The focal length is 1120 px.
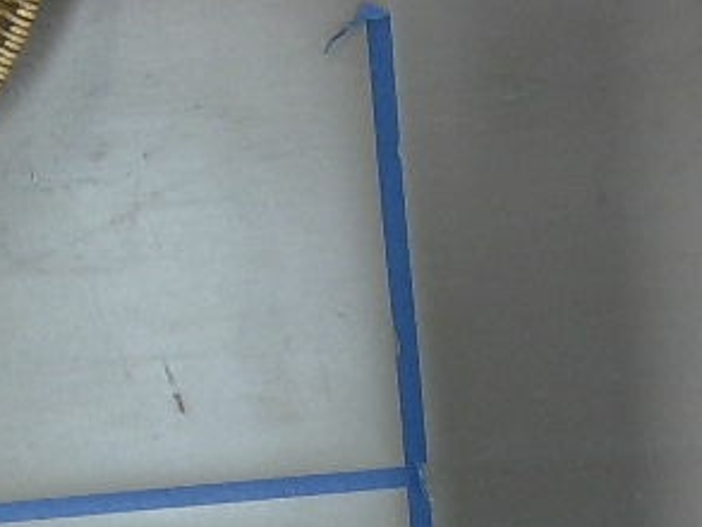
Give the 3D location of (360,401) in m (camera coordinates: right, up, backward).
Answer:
(0.004, -0.061, -0.498)

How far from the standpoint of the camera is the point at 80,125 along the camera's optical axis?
1.519 feet

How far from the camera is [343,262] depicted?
480 mm

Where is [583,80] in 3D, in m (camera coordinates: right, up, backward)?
(0.095, 0.075, -0.457)

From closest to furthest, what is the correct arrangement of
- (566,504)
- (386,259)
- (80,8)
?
(80,8), (386,259), (566,504)

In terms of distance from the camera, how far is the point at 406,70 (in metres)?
0.456

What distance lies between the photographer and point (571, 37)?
0.452 meters

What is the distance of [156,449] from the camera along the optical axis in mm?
505

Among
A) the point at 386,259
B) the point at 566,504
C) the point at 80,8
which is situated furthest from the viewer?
the point at 566,504

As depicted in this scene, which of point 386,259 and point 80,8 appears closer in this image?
point 80,8

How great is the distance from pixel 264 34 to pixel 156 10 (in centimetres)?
4.4

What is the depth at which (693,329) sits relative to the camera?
0.488 meters

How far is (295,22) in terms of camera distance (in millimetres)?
451

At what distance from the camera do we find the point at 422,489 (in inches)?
20.11

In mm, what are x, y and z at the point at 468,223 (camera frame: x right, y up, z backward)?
(50, 17, -475)

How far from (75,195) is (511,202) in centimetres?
18.4

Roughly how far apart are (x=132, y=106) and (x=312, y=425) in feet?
0.527

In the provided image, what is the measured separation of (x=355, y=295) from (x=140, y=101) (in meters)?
0.122

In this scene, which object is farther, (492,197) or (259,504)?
(259,504)

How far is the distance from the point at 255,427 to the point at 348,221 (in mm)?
104

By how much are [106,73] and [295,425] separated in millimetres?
174

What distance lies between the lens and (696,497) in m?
0.511

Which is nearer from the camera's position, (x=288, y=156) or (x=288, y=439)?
(x=288, y=156)
